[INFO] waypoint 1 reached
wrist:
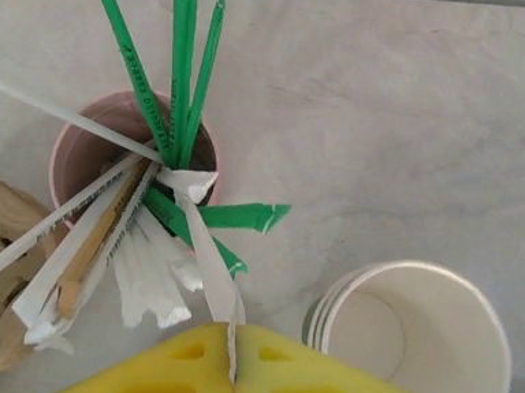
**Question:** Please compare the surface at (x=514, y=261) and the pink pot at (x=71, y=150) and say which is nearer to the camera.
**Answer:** The pink pot at (x=71, y=150), by the look of it.

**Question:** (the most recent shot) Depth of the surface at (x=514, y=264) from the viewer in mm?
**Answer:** Roughly 422 mm.

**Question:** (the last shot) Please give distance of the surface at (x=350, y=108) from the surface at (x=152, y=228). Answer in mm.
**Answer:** 217 mm

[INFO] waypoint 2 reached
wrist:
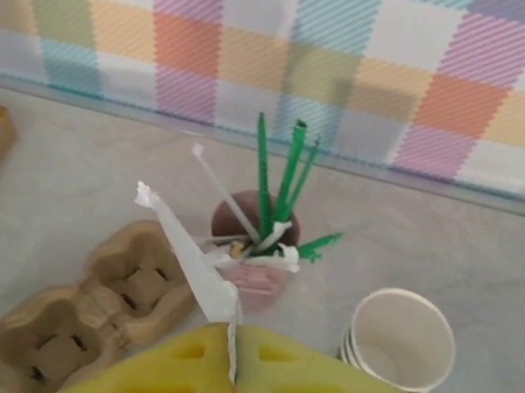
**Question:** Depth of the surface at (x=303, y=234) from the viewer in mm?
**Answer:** 688 mm or so.

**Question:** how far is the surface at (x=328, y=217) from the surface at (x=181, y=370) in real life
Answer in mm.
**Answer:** I get 638 mm.

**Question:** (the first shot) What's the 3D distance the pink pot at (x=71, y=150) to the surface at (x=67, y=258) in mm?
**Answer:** approx 92 mm

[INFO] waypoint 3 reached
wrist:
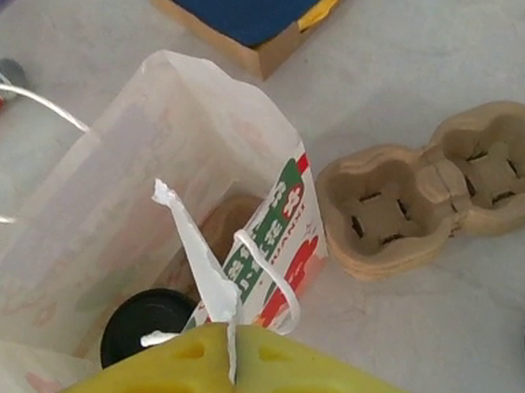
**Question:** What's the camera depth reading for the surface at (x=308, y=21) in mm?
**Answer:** Around 613 mm.

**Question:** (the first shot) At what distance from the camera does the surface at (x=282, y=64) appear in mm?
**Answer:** 434 mm, roughly.

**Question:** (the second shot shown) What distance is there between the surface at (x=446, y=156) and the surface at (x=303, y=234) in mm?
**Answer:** It's about 230 mm.

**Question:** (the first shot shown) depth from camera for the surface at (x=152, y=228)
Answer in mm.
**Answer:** Roughly 282 mm from the viewpoint.

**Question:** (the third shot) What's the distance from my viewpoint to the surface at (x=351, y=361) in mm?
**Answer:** That's 510 mm.

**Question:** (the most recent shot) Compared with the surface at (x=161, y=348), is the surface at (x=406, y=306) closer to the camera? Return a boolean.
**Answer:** false

